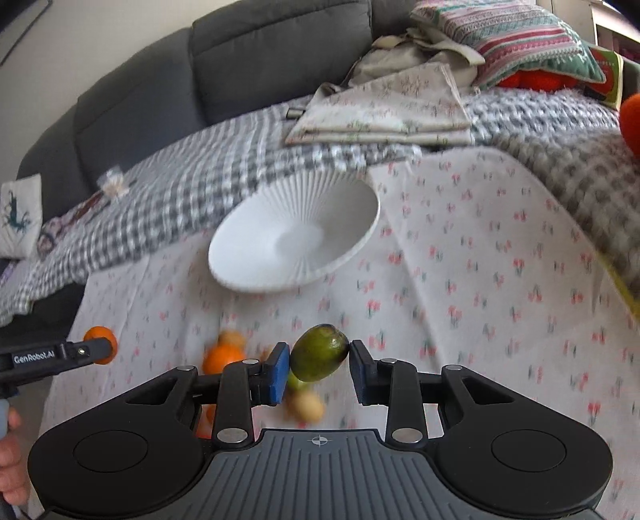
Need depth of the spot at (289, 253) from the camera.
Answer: roughly 367 mm
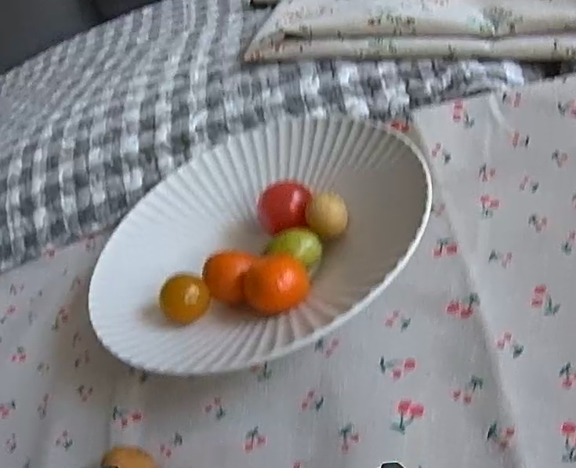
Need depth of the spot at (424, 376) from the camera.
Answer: roughly 269 mm
